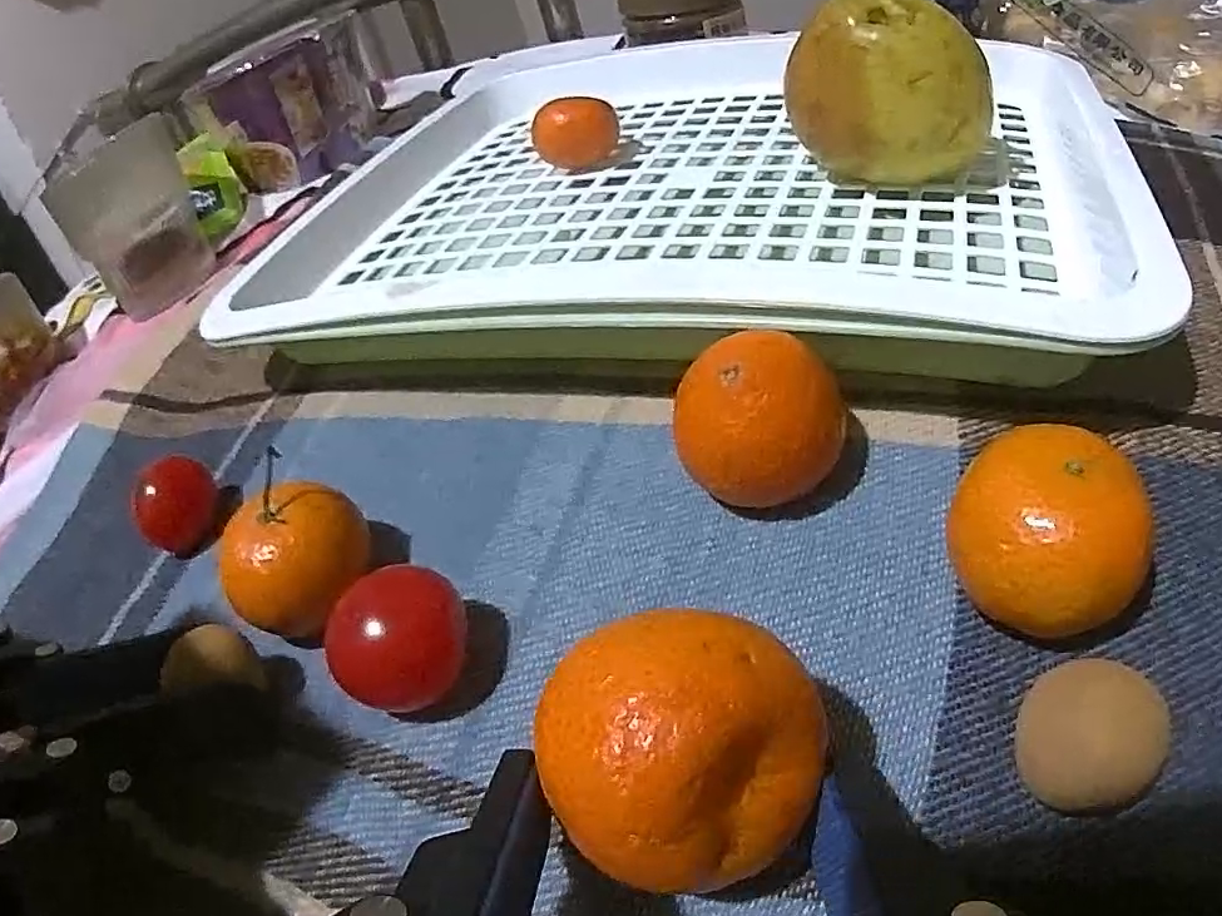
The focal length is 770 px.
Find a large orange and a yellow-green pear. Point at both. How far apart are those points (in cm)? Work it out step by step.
Large orange: at (683, 752), depth ≈ 9.7 cm
Yellow-green pear: at (890, 88), depth ≈ 19.2 cm
Gap in the image plane ≈ 18.1 cm
Depth gap = 19.2 − 9.7 = 9.5 cm
Total distance = √(gap in the image plane² + depth gap²) = √(18.1² + 9.5²) = 20.4 cm
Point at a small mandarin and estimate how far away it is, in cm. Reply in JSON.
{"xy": [577, 132], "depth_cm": 27.4}
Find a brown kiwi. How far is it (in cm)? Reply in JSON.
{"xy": [209, 660], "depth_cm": 14.9}
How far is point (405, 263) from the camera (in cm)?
27.2
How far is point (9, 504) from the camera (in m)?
0.269
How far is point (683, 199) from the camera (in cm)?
25.6
